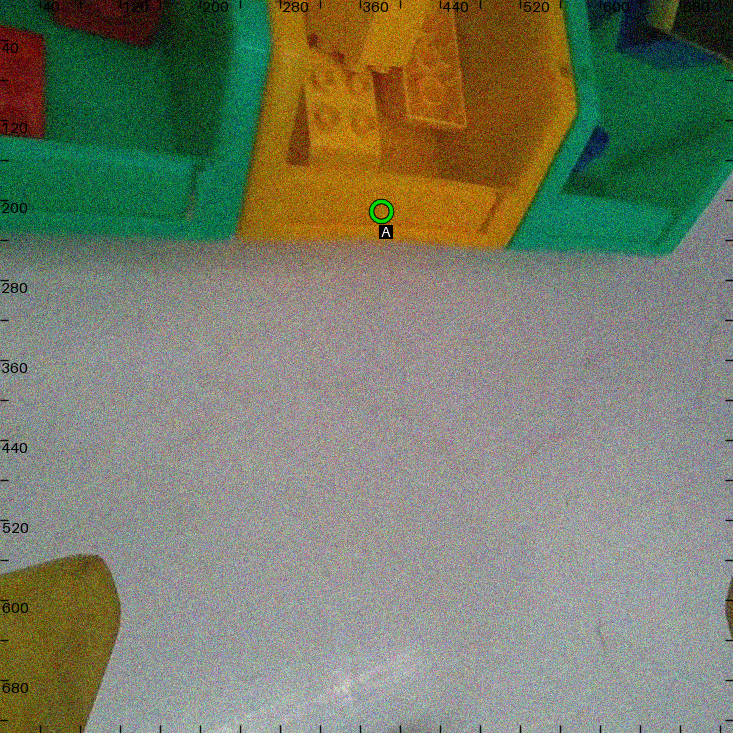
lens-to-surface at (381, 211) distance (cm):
22.9
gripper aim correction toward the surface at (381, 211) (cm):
left: 1.4 and up: 2.2
